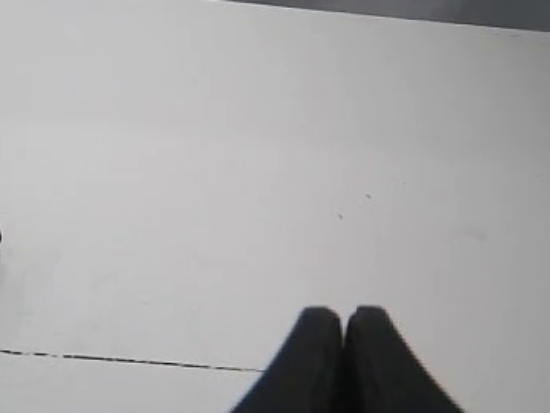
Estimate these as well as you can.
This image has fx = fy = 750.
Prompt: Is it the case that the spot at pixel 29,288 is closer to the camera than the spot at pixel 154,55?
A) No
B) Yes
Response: B) Yes

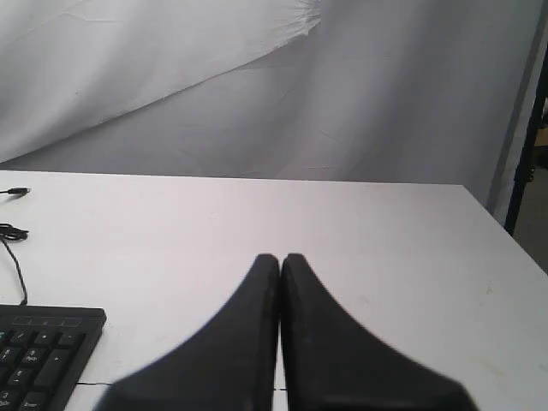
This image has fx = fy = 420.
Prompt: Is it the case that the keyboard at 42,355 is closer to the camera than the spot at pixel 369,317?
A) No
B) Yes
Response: B) Yes

